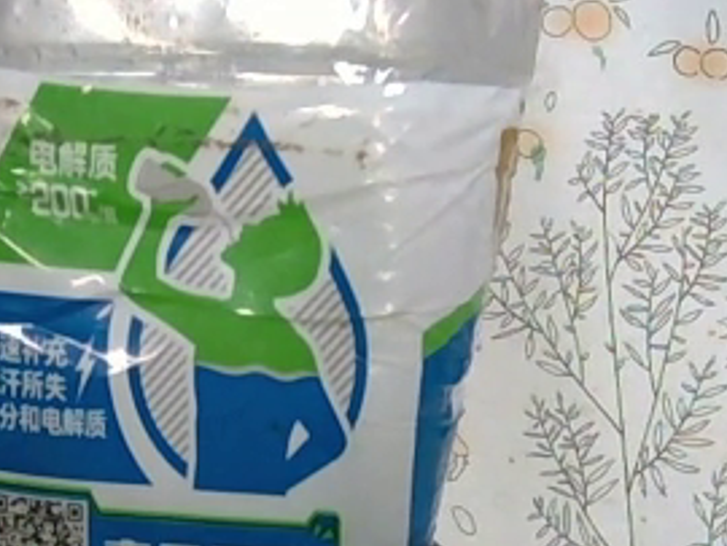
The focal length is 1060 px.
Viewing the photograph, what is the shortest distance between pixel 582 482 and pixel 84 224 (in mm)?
222

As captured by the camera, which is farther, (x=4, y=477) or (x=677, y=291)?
(x=677, y=291)

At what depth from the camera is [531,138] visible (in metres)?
0.314

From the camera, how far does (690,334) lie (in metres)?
0.298

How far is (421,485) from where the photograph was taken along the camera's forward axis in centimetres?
9.4

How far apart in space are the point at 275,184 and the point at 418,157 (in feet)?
0.039

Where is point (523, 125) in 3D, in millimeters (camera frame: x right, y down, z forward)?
(44, -41, 315)

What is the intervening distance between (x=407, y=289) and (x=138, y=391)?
24mm

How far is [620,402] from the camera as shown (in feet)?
0.956

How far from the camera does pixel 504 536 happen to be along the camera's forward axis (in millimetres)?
279

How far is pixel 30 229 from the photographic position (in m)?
0.086

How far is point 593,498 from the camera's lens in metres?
0.283

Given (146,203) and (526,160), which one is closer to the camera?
(146,203)

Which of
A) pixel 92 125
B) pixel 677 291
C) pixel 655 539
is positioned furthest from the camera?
pixel 677 291

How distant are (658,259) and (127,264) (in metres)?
0.239

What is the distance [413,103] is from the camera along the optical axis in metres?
0.088

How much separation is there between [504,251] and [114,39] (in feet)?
0.740

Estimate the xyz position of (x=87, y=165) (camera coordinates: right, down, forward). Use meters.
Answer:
(-0.022, -0.009, 0.085)

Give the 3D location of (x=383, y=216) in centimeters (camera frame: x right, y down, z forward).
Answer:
(0.1, -0.4, 8.8)

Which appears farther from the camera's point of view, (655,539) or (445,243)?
(655,539)

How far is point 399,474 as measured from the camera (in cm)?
9.2

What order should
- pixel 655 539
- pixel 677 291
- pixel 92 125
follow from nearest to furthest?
pixel 92 125 < pixel 655 539 < pixel 677 291
